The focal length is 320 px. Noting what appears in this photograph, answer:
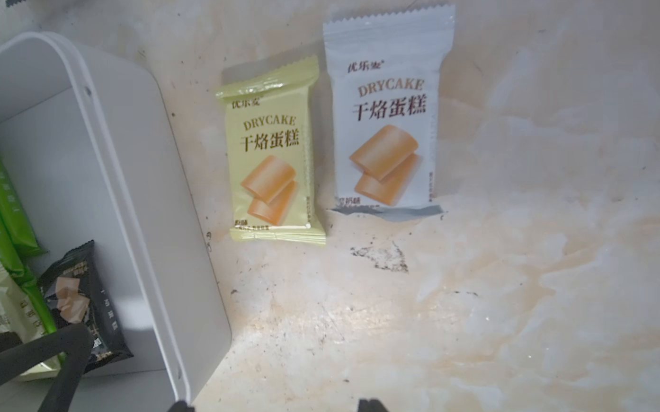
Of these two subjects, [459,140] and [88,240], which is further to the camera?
[88,240]

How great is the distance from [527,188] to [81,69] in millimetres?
205

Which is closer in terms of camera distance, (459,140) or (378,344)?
(459,140)

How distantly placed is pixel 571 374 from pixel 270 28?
0.22 meters

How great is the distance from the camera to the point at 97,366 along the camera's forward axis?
0.19m

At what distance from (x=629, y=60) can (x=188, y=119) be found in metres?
0.20

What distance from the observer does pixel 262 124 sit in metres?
0.16

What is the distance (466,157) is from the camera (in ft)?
0.53

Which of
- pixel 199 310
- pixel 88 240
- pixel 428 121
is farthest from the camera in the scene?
pixel 88 240

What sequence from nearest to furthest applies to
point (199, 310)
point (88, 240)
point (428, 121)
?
point (428, 121), point (199, 310), point (88, 240)

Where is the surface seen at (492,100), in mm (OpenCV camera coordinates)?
(70, -44, 158)

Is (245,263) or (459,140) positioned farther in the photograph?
(245,263)

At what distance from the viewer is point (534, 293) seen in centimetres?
17.0

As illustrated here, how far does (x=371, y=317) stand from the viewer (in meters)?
0.18

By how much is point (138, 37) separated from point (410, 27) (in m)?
0.14

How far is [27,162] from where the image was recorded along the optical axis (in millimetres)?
188

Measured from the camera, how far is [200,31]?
0.543 ft

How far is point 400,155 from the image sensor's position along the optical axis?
151 mm

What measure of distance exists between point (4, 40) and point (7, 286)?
150mm

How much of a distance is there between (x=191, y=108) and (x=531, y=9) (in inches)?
6.45

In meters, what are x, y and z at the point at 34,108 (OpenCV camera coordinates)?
(-0.192, -0.060, 0.182)

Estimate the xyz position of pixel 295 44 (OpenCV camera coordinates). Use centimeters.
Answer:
(-1.8, -7.5, 16.2)

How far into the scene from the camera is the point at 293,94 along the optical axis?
0.15m
